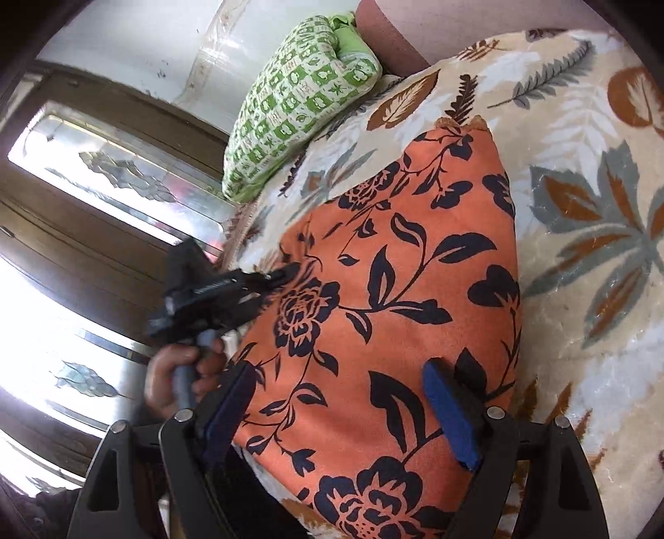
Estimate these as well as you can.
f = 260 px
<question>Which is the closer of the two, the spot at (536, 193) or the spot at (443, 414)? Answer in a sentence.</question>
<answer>The spot at (443, 414) is nearer.</answer>
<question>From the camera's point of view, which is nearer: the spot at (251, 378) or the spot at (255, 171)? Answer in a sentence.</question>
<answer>The nearer one is the spot at (251, 378).</answer>
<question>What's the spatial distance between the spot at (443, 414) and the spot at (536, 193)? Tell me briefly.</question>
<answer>Straight line: 153 millimeters.</answer>
